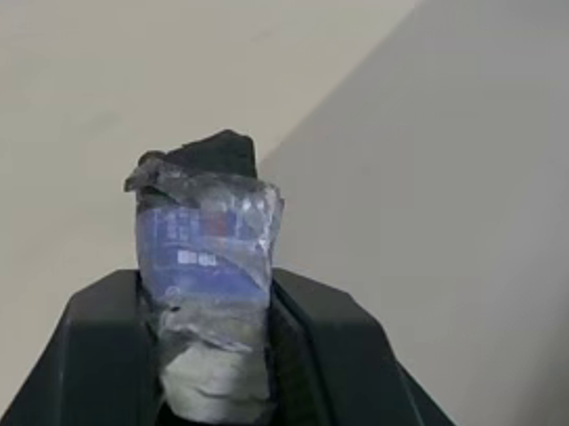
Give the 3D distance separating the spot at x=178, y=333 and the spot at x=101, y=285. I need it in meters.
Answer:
0.012 m.
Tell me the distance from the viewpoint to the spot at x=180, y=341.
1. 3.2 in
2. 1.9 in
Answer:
1. 3.2 in
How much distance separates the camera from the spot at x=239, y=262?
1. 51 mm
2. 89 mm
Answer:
2. 89 mm
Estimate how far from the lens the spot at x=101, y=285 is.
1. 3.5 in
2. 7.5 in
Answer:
1. 3.5 in
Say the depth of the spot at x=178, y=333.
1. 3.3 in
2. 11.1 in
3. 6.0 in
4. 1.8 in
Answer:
1. 3.3 in
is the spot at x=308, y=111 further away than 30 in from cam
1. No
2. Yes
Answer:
1. No
